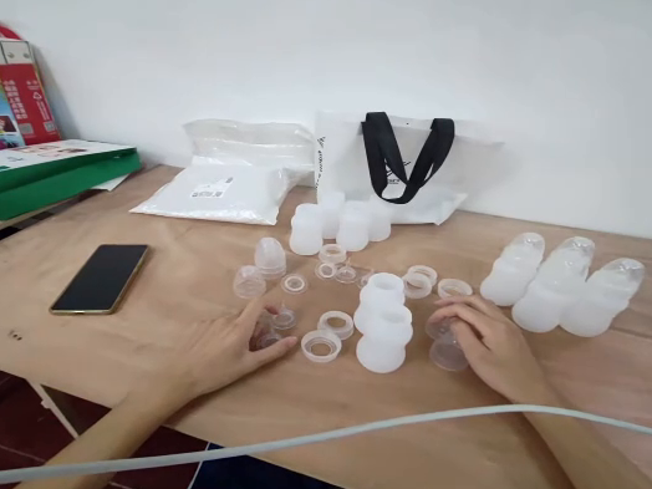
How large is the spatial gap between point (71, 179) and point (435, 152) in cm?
66.7

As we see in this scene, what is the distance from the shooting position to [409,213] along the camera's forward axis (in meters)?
0.68

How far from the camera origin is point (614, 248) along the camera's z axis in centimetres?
69.5

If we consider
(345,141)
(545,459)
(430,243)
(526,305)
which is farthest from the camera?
(430,243)

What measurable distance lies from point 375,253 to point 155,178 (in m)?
0.54

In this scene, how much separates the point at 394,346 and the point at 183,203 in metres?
0.48

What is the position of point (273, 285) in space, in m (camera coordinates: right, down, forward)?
(-0.075, 0.074, 0.563)

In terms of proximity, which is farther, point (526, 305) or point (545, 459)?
point (526, 305)

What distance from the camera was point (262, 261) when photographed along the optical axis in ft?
1.85

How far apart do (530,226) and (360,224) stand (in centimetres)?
39.6

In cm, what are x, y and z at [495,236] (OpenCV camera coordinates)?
(30.9, -2.1, 74.4)

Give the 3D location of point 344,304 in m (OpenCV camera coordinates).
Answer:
(0.024, 0.101, 0.534)

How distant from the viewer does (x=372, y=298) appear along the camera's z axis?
0.43 metres

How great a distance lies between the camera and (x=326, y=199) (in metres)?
0.63

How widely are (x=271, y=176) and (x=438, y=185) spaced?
0.30 m

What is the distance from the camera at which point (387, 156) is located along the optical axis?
54.4 cm

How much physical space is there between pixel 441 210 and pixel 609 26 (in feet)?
3.67

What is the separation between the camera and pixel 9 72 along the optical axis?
0.72m

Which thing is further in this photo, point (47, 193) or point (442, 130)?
point (47, 193)

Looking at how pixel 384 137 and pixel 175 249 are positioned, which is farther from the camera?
pixel 175 249

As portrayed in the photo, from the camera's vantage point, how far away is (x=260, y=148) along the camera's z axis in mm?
780

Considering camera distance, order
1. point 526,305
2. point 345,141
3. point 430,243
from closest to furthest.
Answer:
1. point 526,305
2. point 345,141
3. point 430,243

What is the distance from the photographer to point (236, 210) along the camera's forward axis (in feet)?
2.16
